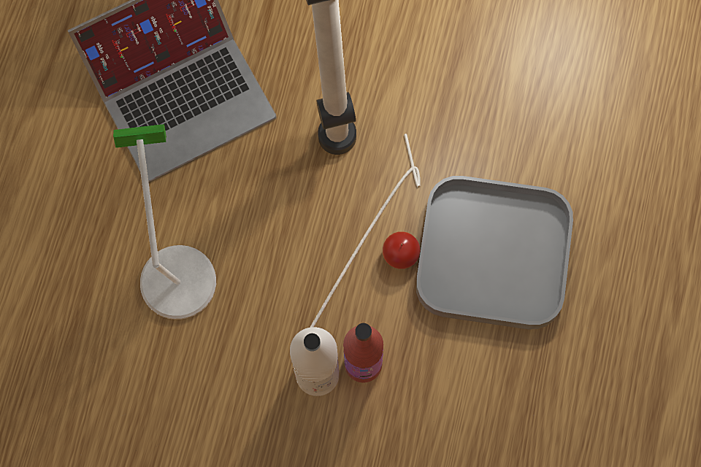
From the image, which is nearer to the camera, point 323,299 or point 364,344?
point 364,344

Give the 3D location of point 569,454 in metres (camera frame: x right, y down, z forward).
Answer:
(0.432, 0.437, 2.706)

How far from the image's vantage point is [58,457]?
271.3 centimetres

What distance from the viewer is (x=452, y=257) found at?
9.257 ft

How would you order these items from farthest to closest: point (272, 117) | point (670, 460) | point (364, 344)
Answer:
1. point (272, 117)
2. point (670, 460)
3. point (364, 344)

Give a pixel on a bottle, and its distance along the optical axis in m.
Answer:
(363, 353), 2.546 m

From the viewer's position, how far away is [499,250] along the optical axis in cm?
282.5

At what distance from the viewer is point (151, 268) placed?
2.805 metres

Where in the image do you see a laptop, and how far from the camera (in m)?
(172, 77), 2.934 m

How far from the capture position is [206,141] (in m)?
2.891

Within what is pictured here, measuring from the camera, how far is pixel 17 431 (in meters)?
2.729

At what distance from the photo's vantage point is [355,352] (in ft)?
8.373

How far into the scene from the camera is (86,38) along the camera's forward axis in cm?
281.5

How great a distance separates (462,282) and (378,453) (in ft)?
1.281

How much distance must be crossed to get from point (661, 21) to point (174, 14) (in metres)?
1.047

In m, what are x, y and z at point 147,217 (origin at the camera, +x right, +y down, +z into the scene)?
(-0.361, -0.028, 2.440)

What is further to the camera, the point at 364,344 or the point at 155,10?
the point at 155,10

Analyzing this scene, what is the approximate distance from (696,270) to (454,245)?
1.632 feet

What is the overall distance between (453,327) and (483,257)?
0.526 ft
